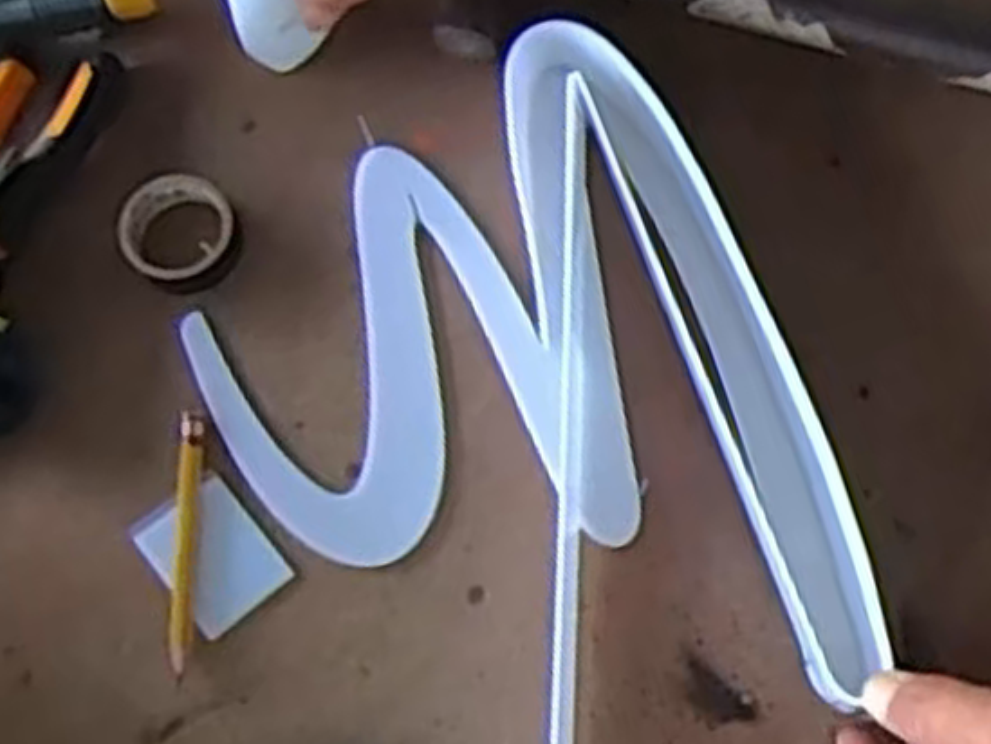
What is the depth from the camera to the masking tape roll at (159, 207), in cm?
55.1
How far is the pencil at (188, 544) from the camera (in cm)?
52.2
